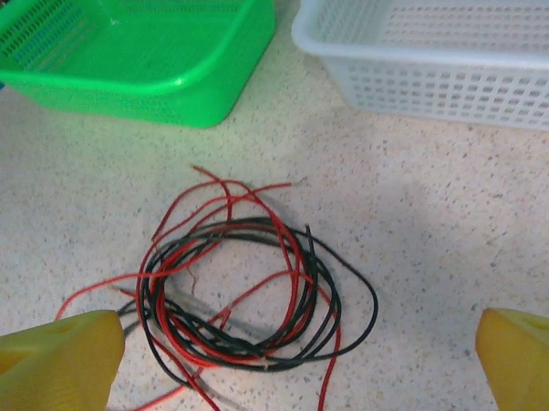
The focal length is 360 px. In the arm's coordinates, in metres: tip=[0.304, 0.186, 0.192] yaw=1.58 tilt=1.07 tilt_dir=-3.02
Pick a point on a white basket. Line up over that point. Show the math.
White basket: pixel (507, 33)
Going straight down, the gripper lands at: (352, 395)
Gap right in the picture ≈ 0.195 m
Gap up in the picture ≈ 0.328 m
Picture right, in the arm's axes = (cos(yaw), sin(yaw)) = (cos(1.58), sin(1.58)) = (-0.009, 1.000)
Picture up, in the arm's axes = (-sin(yaw), cos(yaw)) = (-1.000, -0.009)
Move = gap right * picture right + gap up * picture up = 0.195 * (-0.009, 1.000) + 0.328 * (-1.000, -0.009) = (-0.330, 0.192) m
Goal = tip + move = (0.304, 0.186) + (-0.330, 0.192) = (-0.026, 0.378) m
Distance to move = sqrt((-0.330)^2 + 0.192^2) = 0.382 m
Lined up before the move (within 0.02 m)? 0.382 >= 0.02, so no
